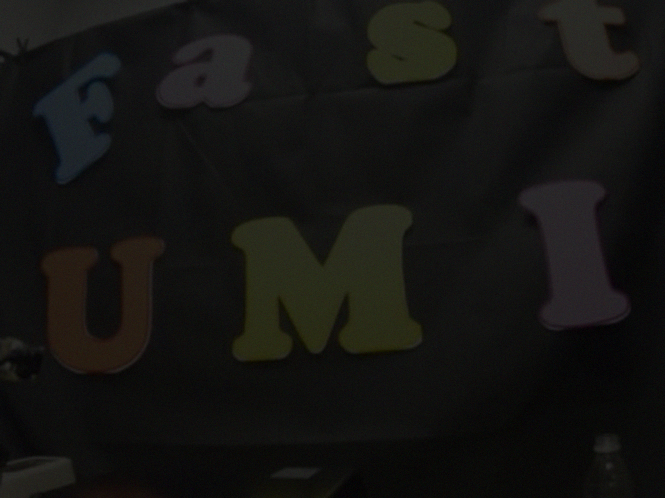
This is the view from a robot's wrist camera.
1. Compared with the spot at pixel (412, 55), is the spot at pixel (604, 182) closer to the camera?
Yes
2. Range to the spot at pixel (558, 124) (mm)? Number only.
997
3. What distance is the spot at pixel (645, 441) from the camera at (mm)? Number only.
778
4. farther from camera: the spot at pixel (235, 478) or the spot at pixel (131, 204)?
spot at pixel (131, 204)
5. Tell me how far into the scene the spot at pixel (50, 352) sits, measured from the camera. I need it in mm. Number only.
1095
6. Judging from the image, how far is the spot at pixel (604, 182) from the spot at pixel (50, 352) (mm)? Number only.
1226
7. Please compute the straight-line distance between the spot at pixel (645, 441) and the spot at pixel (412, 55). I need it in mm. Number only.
1009
